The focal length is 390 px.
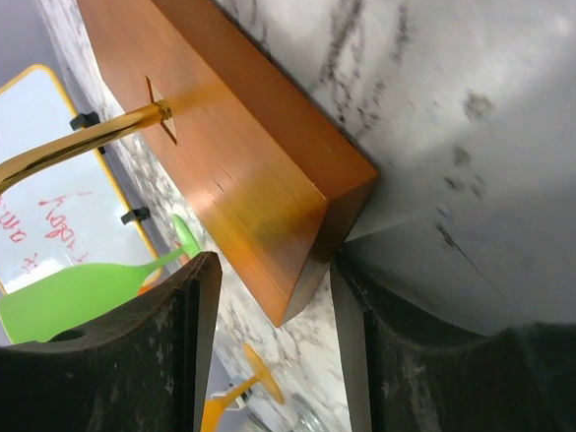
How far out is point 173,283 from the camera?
0.11 metres

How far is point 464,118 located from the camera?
0.08m

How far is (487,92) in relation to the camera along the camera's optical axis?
0.07 m

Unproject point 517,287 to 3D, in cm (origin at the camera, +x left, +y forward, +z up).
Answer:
(-5.2, 8.7, -1.6)

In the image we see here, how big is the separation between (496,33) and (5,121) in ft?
2.23

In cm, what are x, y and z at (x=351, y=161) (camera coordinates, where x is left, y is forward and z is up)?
(-1.6, 10.1, 1.4)

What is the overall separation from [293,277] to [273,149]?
0.05 meters

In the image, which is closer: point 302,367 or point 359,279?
point 359,279

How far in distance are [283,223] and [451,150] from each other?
0.05m

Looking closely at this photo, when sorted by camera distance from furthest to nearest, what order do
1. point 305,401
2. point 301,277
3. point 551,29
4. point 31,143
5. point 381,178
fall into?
point 31,143, point 305,401, point 301,277, point 381,178, point 551,29

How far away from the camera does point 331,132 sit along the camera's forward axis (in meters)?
0.11

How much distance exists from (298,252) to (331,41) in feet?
0.20

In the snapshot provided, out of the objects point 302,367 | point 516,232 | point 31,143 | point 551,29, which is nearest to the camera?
point 551,29

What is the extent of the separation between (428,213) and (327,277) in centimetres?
7.6

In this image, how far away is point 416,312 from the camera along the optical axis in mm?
86

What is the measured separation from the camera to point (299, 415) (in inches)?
14.15

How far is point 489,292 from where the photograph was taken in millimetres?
94

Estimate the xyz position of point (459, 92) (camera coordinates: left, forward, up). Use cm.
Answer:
(-3.4, 7.6, 2.5)

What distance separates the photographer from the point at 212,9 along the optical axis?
12.8cm

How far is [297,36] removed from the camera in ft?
0.36

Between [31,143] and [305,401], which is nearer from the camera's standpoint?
[305,401]

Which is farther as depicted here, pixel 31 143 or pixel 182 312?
pixel 31 143
